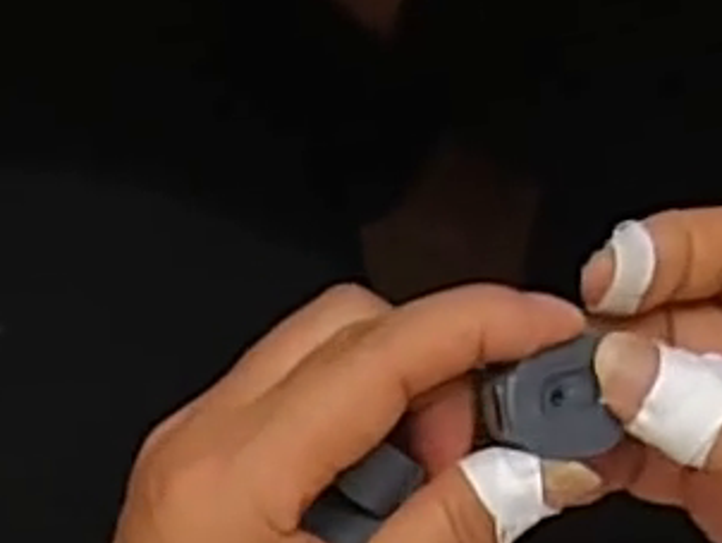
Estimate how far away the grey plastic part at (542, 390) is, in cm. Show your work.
Endpoints: (479, 423), (620, 423)
Actual size ≈ 2.8 cm
Apparent size = 620 - 479 = 141 px
Focal length ≈ 1380 px
Distance from the camera = focal length * actual size / apparent size = 1380 * 2.8 / 141 = 27.4 cm
